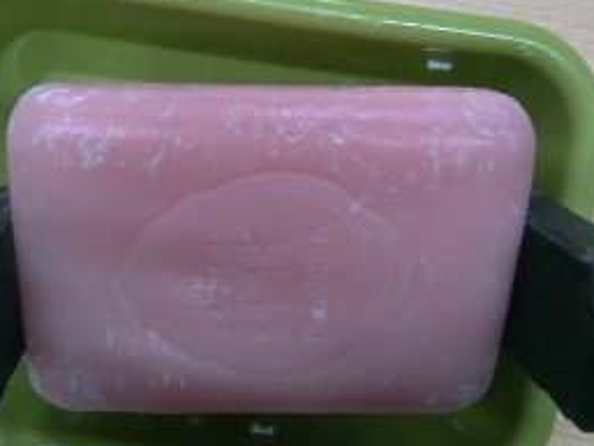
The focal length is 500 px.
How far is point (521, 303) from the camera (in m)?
0.079
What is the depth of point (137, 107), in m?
0.066
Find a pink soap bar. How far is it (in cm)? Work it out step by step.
Location: (269, 229)
Opposite edges: (17, 248), (516, 248)
Span in pixels = 516 - 17 = 499 px
Actual span ≈ 7.3 cm
Depth = focal length * actual span / span in pixels = 500 * 7.3 / 499 = 7.3 cm
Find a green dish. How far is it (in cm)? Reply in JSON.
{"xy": [26, 17], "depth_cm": 10.0}
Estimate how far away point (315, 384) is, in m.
0.074
